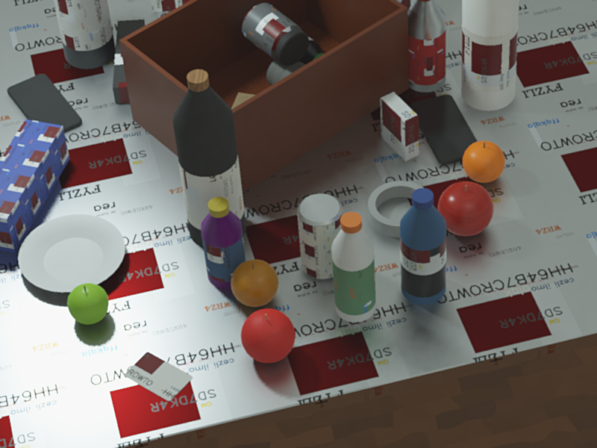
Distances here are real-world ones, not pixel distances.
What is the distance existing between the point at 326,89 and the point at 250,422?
23.01 inches

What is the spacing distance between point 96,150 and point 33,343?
1.352ft

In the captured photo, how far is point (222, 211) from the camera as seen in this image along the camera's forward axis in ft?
8.161

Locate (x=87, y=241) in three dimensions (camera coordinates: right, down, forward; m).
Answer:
(-0.324, 0.027, 2.661)

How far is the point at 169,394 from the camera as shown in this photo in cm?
244.6

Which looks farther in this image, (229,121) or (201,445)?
(201,445)

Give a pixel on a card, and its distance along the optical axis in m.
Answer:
(158, 375), 2.471 m

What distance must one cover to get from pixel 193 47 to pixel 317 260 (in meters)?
0.498

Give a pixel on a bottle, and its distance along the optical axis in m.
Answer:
[423,250], 2.455 m

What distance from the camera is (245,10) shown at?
2.885 meters

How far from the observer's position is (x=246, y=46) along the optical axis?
2938 millimetres

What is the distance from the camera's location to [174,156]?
2.789 meters

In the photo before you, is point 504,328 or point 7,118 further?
point 7,118

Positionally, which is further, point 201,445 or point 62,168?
point 201,445

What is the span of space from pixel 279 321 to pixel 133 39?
57.7 centimetres

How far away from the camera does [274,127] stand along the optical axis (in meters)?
2.687

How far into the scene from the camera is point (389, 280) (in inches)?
101.35

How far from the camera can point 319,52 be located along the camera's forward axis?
2886mm

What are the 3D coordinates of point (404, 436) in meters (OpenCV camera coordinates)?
(0.200, 0.400, 3.260)
